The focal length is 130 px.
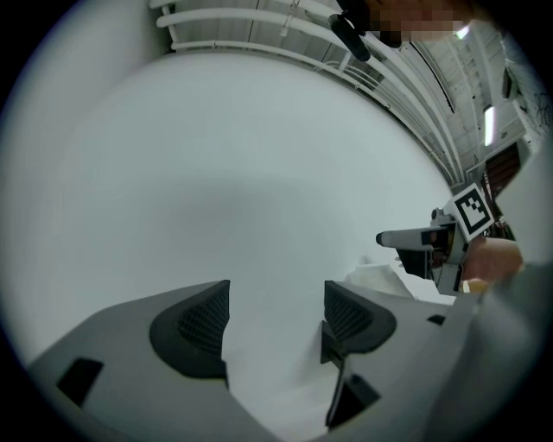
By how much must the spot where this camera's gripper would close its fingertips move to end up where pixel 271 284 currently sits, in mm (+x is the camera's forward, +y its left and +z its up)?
(64, 17, -38)

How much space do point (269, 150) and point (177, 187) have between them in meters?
0.179

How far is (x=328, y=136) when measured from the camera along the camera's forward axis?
1.045 ft

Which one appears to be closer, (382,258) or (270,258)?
(270,258)

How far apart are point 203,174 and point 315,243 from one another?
0.219 meters

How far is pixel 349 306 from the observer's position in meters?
0.056

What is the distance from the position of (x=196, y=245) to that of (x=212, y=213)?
5.1 cm

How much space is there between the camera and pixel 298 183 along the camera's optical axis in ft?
0.776

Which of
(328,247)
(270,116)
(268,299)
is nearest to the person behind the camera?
(268,299)

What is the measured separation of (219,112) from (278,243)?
32.7 cm

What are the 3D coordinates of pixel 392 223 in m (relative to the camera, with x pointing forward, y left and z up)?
(0.293, -0.318, -0.008)

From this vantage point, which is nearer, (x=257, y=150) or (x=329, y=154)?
(x=257, y=150)

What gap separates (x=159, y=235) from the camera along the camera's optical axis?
14.7 centimetres

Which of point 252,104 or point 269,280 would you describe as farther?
point 252,104

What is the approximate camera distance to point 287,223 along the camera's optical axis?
0.679 ft

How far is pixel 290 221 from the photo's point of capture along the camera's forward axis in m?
0.210

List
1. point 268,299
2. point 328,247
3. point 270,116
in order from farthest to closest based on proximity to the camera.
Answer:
point 270,116 > point 328,247 > point 268,299

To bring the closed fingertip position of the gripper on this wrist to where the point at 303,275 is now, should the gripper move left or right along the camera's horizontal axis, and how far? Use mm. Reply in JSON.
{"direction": "right", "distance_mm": 32}

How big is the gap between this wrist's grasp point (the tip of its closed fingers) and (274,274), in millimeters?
75

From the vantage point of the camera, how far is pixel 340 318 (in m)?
0.063

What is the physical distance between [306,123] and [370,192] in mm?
258

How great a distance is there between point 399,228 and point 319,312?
337 millimetres

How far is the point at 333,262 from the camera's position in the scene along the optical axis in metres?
0.210

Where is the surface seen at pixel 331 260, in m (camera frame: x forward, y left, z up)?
(0.210, -0.092, -0.069)

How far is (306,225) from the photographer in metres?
0.215

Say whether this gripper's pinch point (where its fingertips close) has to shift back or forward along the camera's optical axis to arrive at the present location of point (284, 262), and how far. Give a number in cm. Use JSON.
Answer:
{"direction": "forward", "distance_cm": 7.8}

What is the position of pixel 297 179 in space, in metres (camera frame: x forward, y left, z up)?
(0.238, -0.037, 0.076)
